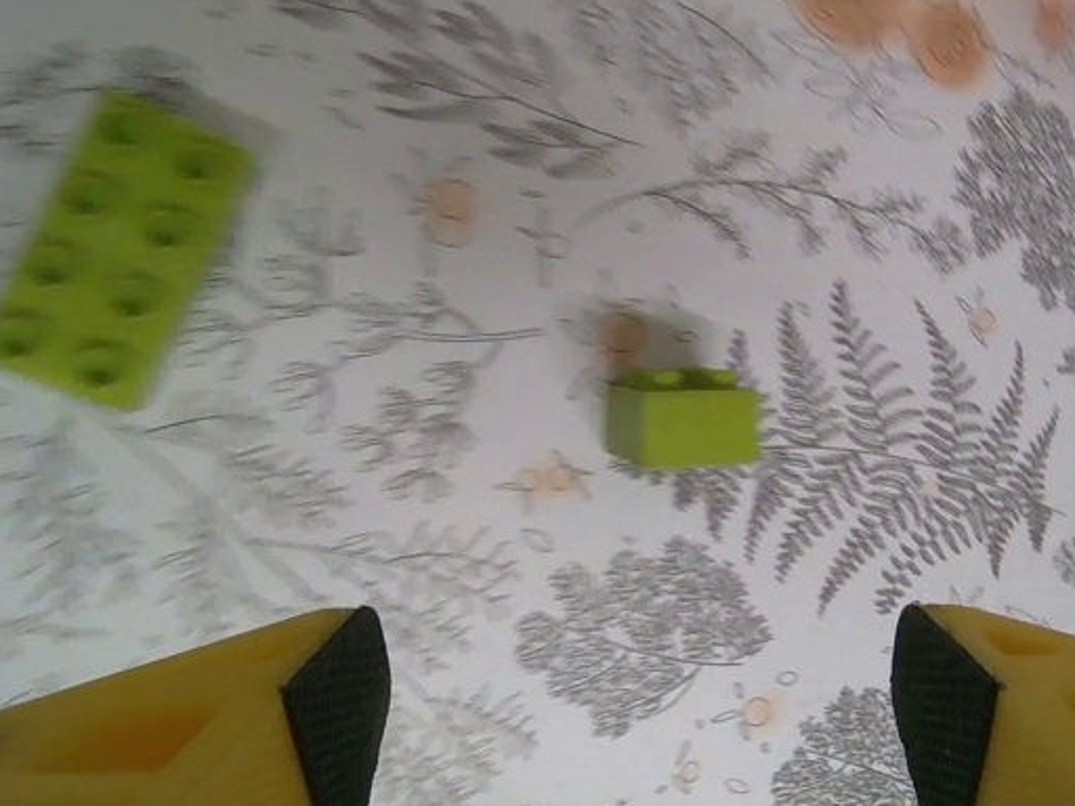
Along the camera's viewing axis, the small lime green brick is 20.1 centimetres out.
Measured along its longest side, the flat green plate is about 6.2 centimetres.
